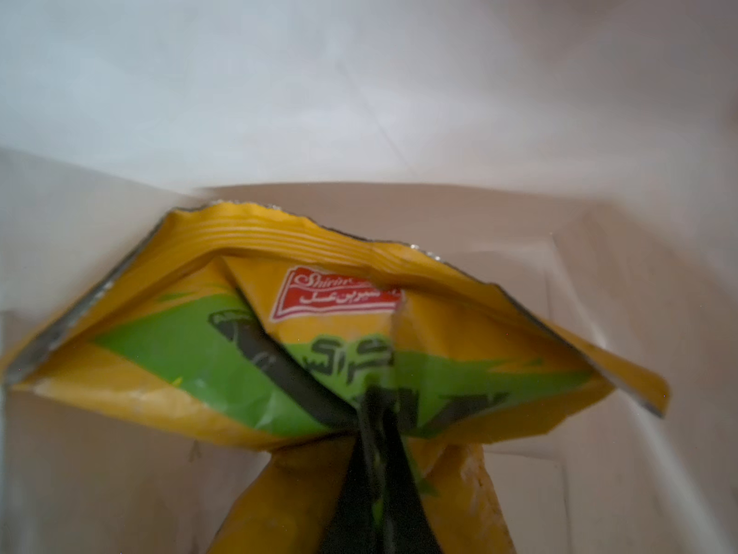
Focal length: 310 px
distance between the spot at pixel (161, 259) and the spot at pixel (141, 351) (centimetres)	2
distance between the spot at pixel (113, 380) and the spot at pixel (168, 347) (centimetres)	1
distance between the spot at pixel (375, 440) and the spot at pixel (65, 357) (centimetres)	7
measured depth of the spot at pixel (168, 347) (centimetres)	7
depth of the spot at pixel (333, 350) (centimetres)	7
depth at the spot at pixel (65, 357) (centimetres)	7
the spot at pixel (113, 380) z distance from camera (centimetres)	7
